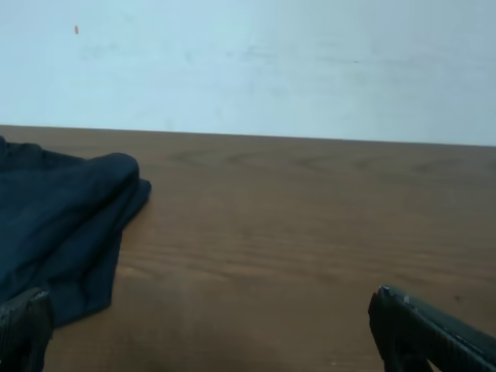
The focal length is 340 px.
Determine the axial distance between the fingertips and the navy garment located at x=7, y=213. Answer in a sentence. The navy garment located at x=7, y=213 is 19.7 centimetres ahead.
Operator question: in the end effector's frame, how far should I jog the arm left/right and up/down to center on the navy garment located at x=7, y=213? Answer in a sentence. It's 19.1 centimetres to the left and 8.7 centimetres down in the gripper's frame.
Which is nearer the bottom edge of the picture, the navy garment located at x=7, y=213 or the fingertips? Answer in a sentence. The fingertips are closer to the bottom edge than the navy garment located at x=7, y=213.
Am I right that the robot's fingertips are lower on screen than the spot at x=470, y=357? No.
